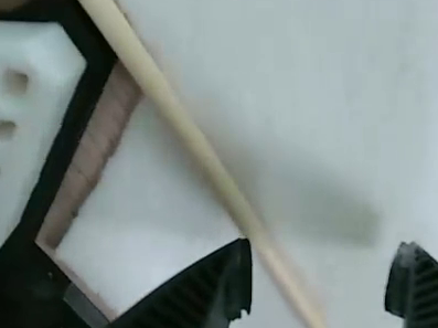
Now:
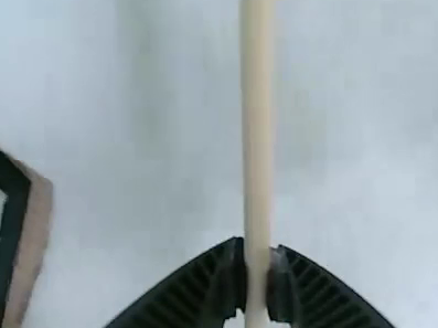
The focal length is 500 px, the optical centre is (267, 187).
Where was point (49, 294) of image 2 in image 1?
[124, 205]
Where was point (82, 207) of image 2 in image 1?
[200, 102]
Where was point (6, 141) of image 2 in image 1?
out of view
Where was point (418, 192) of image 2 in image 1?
out of view
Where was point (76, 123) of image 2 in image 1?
out of view
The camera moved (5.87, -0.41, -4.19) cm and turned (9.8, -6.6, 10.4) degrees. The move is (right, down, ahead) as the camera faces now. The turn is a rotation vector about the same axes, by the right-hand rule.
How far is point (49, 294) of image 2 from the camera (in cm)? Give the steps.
Same point in image 1: (124, 205)
Lens distortion: small
With the camera's turn undone = (124, 205) rotated by (-9.8, 6.6, -10.4) degrees = (195, 311)
Shift in x = 195 - 49 = 146 px
Pixels from centre = 195 - 267 = -72 px
Depth = (focal length * move right - pixels from centre * move ahead) / shift = (500 * 5.87 - (-72) * (-4.19)) / 146 = (2935 - 301.68) / 146 = 2633.32 / 146 = 18.0 cm
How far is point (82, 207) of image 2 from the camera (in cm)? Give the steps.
Same point in image 1: (200, 102)
Lens distortion: small
With the camera's turn undone = (200, 102) rotated by (-9.8, 6.6, -10.4) degrees = (252, 196)
Shift in x = 252 - 82 = 170 px
Pixels from centre = 252 - 267 = -15 px
Depth = (focal length * move right - pixels from centre * move ahead) / shift = (500 * 5.87 - (-15) * (-4.19)) / 170 = (2935 - 62.85) / 170 = 2872.15 / 170 = 16.9 cm
